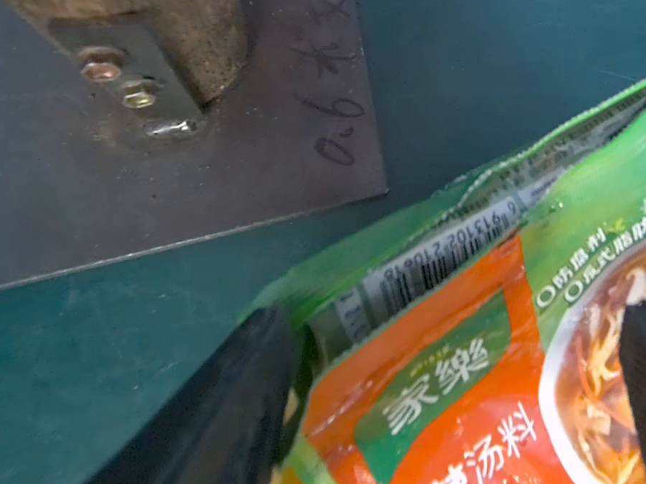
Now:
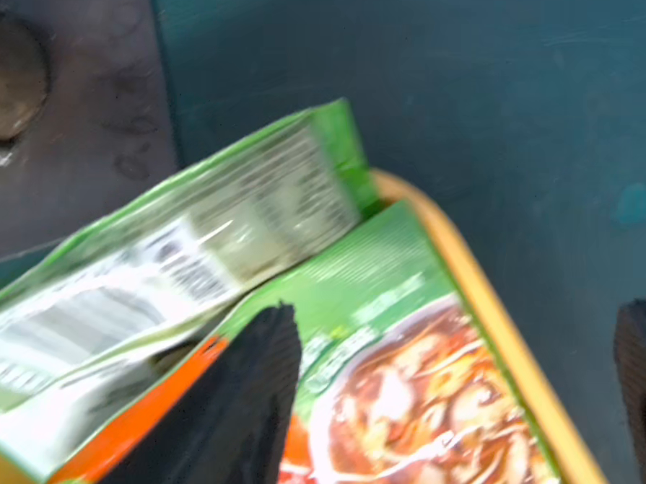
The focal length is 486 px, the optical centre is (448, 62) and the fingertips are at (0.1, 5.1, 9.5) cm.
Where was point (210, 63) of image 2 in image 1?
[407, 55]
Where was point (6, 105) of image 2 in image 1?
[229, 63]
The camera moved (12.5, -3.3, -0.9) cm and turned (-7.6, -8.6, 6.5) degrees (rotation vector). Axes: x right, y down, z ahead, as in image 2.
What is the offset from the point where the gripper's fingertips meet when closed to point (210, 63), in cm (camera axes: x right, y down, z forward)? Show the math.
In image 1: (407, 55)
Lens distortion: small
Without the rotation = (407, 55) rotated by (7.6, 8.6, -6.5) degrees = (476, -9)
Shift in x = 476 − 210 = 266 px
Pixels from centre = 476 − 448 = 28 px
Depth = (focal length × move right − pixels from centre × move ahead) / shift = (486 × 12.5 − 28 × (-0.9)) / 266 = (6075 − (-25.2)) / 266 = 6100.2 / 266 = 22.9 cm
Right of the camera = (x − centre x) × depth / focal length = (210 − 448) × 22.9 / 486 = -11.2 cm
Down from the camera = (y − centre y) × depth / focal length = (63 − 62) × 22.9 / 486 = 0.0 cm
Offset = (right, down, depth) − fingertips = (-11.2, 0.0, 22.9) − (0.1, 5.1, 9.5) = (-11.3, -5.1, 13.4) cm
Between the fingers? no
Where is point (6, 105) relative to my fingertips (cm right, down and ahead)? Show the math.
In image 1: (229, 63)
Lens distortion: small
Without the rotation = (229, 63) rotated by (7.6, 8.6, -6.5) degrees = (309, 20)
Shift in x = 309 − 6 = 303 px
Pixels from centre = 309 − 448 = -139 px
Depth = (focal length × move right − pixels from centre × move ahead) / shift = (486 × 12.5 − (-139) × (-0.9)) / 303 = (6075 − 125.1) / 303 = 5949.9 / 303 = 19.6 cm
Right of the camera = (x − centre x) × depth / focal length = (6 − 448) × 19.6 / 486 = -17.8 cm
Down from the camera = (y − centre y) × depth / focal length = (105 − 62) × 19.6 / 486 = 1.7 cm
Offset = (right, down, depth) − fingertips = (-17.8, 1.7, 19.6) − (0.1, 5.1, 9.5) = (-17.9, -3.4, 10.1) cm
Between the fingers? no
